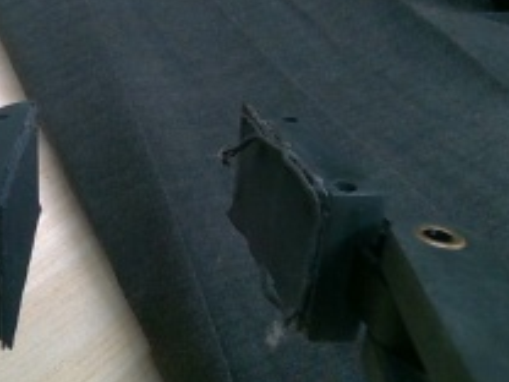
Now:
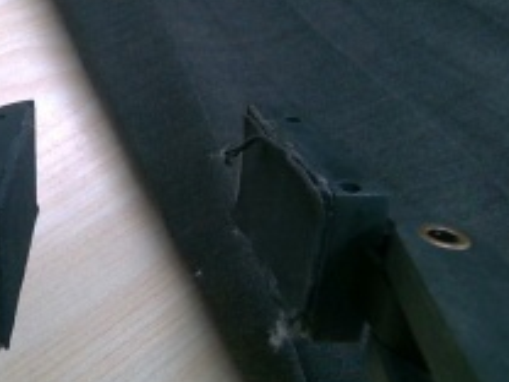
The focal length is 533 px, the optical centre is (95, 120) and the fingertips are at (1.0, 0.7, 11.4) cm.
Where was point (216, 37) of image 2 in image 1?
[170, 74]
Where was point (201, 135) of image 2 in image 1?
[151, 192]
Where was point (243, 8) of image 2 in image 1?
[199, 38]
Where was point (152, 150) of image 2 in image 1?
[102, 204]
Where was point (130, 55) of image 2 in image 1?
[77, 100]
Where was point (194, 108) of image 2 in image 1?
[143, 161]
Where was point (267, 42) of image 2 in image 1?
[224, 77]
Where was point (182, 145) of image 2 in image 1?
[131, 202]
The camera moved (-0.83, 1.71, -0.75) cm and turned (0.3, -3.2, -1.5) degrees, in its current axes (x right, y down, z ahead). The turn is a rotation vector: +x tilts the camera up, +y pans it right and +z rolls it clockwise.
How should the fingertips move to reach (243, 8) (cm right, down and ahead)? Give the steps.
Same point in image 1: (199, 38)
Lens distortion: small
Without the rotation = (199, 38) rotated by (-0.3, 3.2, 1.5) degrees = (232, 43)
Disparity in y = 43 - 8 = 35 px
Pixels from centre = 43 - 120 = -77 px
Depth = (focal length × move down - pixels from centre × move ahead) / disparity = (533 × 1.71 - (-77) × (-0.75)) / 35 = (911.43 - 57.75) / 35 = 853.68 / 35 = 24.4 cm
Right of the camera = (x - centre x) × depth / focal length = (243 - 95) × 24.4 / 533 = 6.8 cm
Down from the camera = (y - centre y) × depth / focal length = (8 - 120) × 24.4 / 533 = -5.1 cm
From the fingertips = (right, down, depth) - fingertips = (6.8, -5.1, 24.4) - (1.0, 0.7, 11.4) = (5.8, -5.8, 13.0) cm
Is that point where the fingertips would close? no
